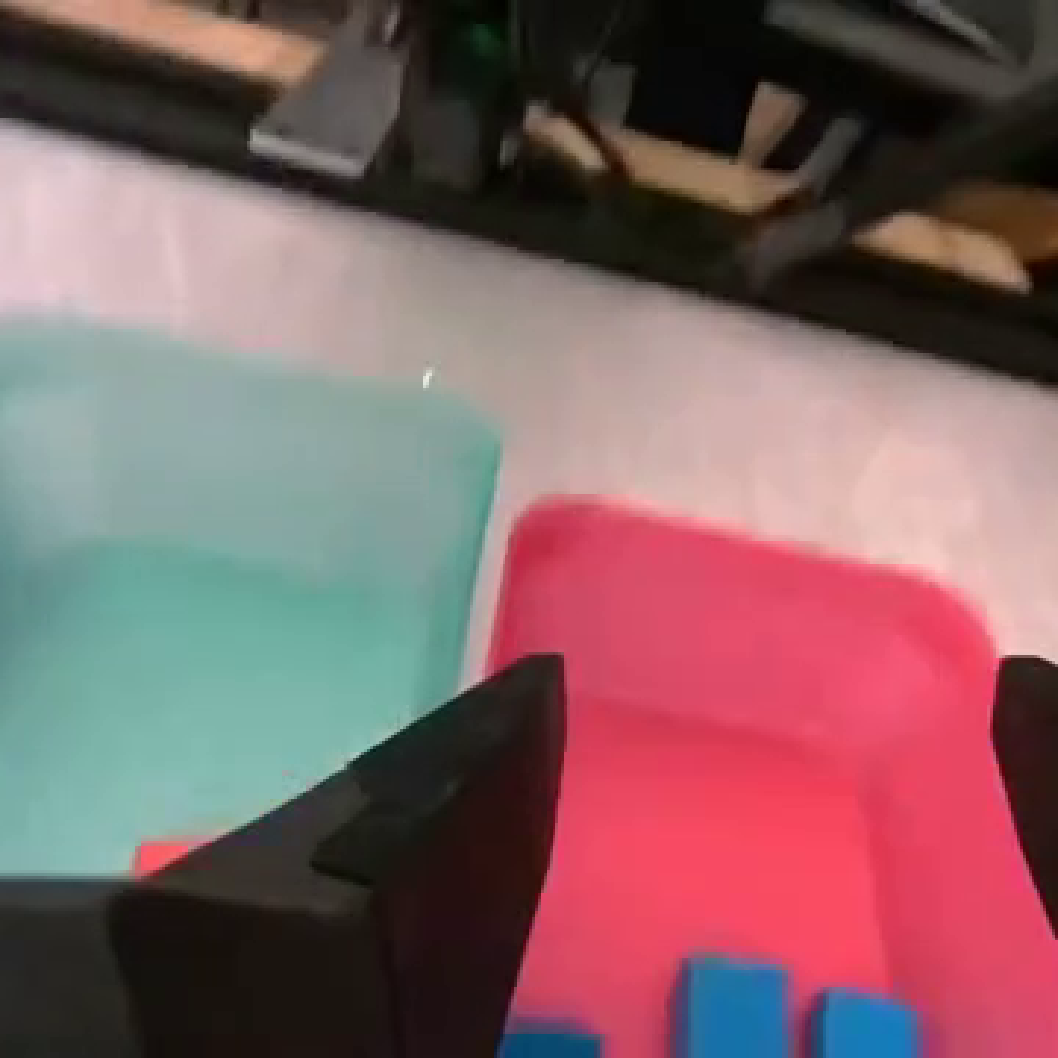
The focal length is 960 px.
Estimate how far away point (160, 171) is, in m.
0.40
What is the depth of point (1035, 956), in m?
0.21
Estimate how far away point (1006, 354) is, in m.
0.49
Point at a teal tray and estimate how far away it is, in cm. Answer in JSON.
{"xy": [101, 612], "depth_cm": 25.0}
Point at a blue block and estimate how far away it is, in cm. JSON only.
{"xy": [733, 994], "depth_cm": 21.6}
